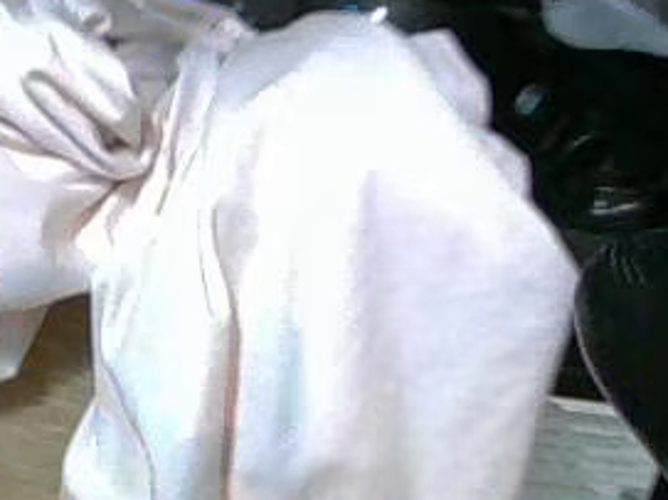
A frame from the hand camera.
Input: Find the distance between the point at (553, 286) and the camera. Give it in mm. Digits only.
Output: 311
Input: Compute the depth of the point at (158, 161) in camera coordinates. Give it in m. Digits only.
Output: 0.283
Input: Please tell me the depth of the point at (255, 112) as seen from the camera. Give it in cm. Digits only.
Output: 29.8
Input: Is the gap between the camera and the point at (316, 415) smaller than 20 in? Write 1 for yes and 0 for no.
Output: 1
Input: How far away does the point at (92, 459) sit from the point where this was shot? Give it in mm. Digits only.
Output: 314
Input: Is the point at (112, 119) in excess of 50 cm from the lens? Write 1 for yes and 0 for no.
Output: 0
